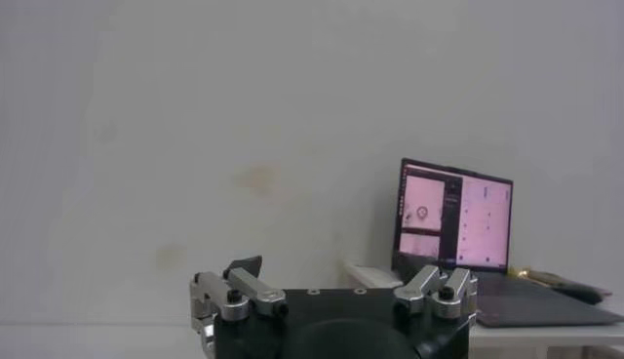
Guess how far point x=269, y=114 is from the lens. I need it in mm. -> That's 708 millimeters.
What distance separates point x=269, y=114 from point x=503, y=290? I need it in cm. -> I'd say 60.6 centimeters.
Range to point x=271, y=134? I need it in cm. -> The camera is 71.0 centimeters from point x=271, y=134.
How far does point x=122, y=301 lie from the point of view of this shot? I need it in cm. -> About 62.6 centimeters.
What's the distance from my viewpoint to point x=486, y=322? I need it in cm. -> Its depth is about 46.4 centimeters.
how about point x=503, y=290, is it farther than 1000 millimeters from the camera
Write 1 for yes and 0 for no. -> 0
